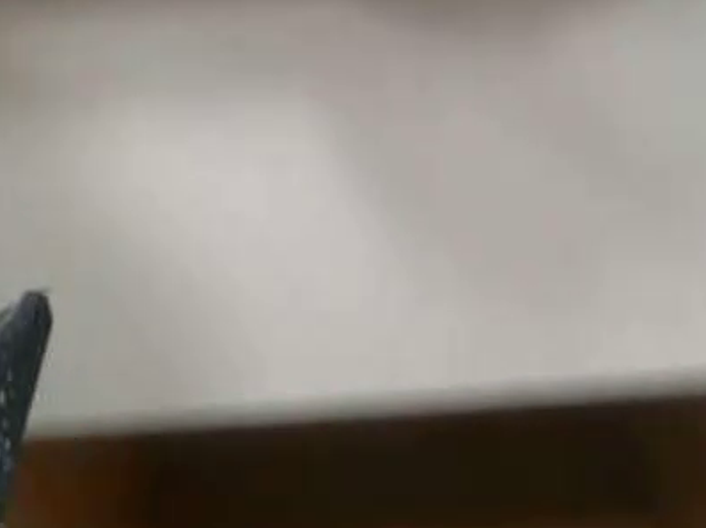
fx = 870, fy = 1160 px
estimated depth of the table at <384, 137> = 12.7 inches
the spot at pixel <513, 479> distance to camera = 25.8 inches
the spot at pixel <634, 376> / the spot at pixel <699, 169> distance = 2.8 inches
larger camera distance the spot at pixel <107, 509> or the spot at pixel <224, 220> = the spot at pixel <107, 509>
sensor-to-spot at pixel <699, 169> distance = 13.1 inches
depth at the spot at pixel <634, 376> = 14.2 inches
line length the table at <384, 137> to the spot at pixel <437, 369> = 3.1 inches
the spot at pixel <437, 369> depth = 14.1 inches
